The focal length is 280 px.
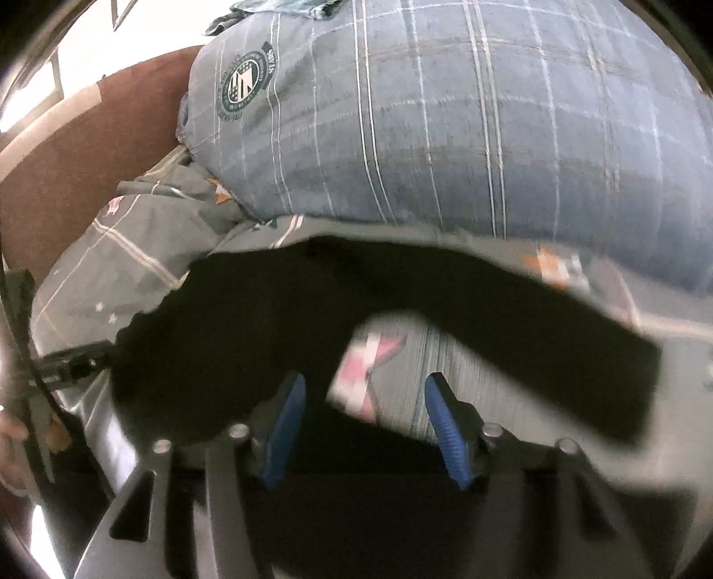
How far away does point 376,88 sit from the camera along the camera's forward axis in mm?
270

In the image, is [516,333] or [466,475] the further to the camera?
[516,333]

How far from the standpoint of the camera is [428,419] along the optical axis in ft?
0.52

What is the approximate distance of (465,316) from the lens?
7.98 inches

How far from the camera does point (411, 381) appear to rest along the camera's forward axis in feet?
0.59

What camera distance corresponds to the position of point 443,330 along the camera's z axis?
201mm

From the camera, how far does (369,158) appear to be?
32.3 cm

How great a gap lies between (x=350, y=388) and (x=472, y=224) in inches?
10.32

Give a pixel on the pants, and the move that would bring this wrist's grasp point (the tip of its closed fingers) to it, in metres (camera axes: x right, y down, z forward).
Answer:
[250,321], offset (-0.103, -0.023, 0.103)

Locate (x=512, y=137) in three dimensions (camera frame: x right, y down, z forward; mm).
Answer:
(172, -194, 237)

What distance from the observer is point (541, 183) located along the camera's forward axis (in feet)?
0.81

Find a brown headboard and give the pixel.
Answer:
[89,147]

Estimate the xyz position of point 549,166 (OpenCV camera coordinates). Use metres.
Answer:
(0.216, -0.162, 0.232)

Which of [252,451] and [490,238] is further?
[490,238]

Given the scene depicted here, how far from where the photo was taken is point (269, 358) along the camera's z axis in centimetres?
20.2

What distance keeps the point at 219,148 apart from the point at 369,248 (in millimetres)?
411

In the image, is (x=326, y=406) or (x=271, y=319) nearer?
(x=326, y=406)

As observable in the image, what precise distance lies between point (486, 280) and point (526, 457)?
0.18m

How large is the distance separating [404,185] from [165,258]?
38.3 cm
